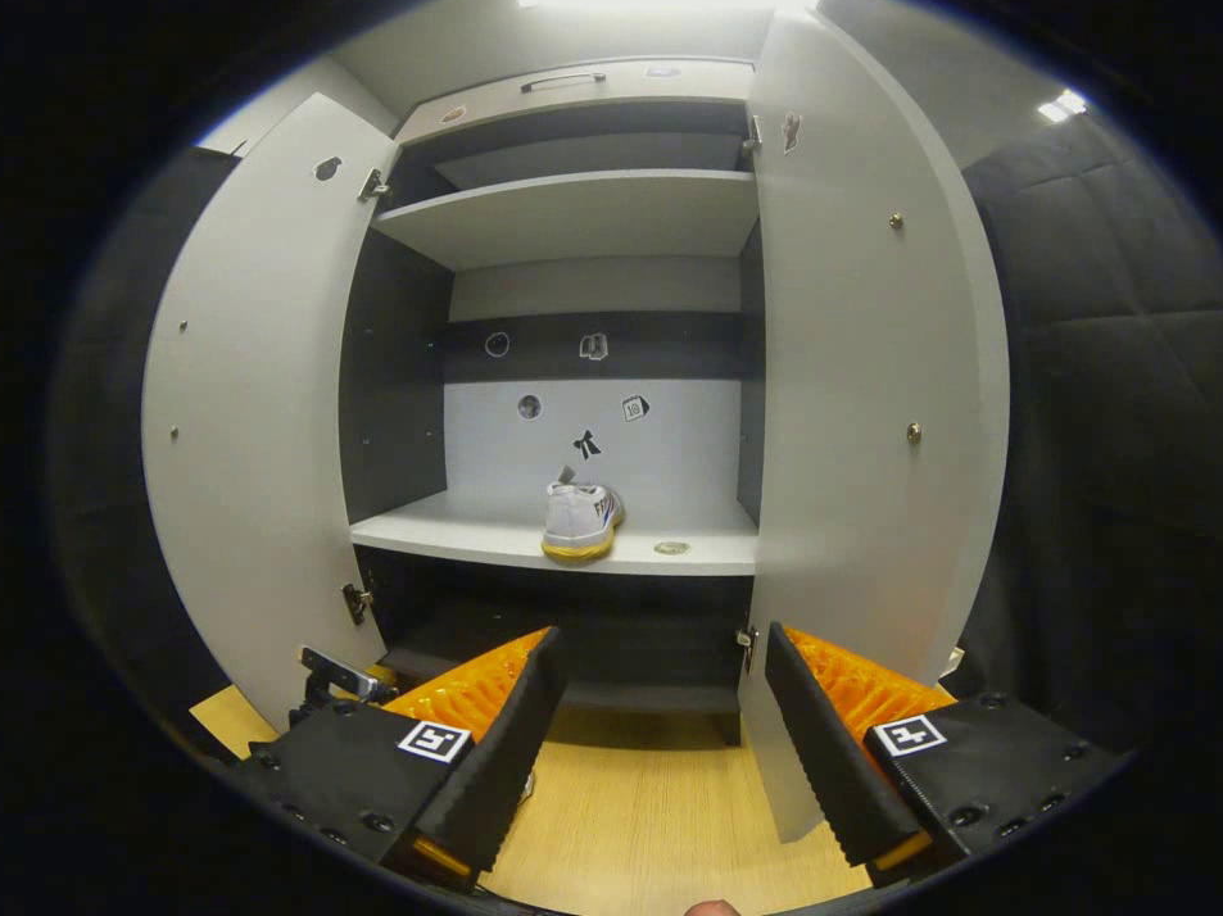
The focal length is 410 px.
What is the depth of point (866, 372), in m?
0.16
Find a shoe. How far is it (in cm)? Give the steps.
Pixel: (584, 507)
Endpoints: (547, 507), (614, 534)
Span in the image = sqrt((614 - 547)^2 + (534 - 507)^2) = 72 px
Physical span ≈ 6.6 cm
Distance = focal length * physical span / span in the image = 410 * 6.6 / 72 = 37.6 cm
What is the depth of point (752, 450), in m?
0.48
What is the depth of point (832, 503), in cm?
20.2
